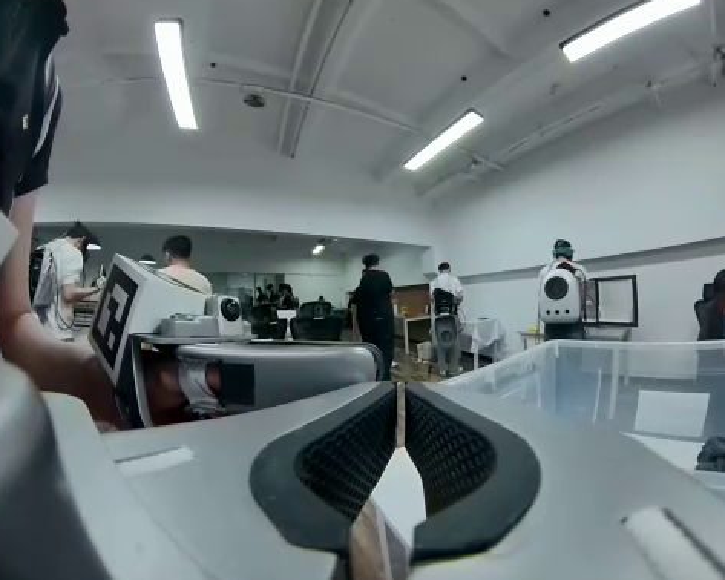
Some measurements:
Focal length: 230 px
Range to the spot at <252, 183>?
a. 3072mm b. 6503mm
a.
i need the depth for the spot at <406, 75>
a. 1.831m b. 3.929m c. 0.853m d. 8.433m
a.
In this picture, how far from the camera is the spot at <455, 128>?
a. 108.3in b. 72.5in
b.
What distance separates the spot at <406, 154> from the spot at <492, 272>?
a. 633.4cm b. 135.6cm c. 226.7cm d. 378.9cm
c.
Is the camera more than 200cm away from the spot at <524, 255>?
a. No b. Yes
b.
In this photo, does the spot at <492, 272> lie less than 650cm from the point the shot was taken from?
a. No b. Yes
b.
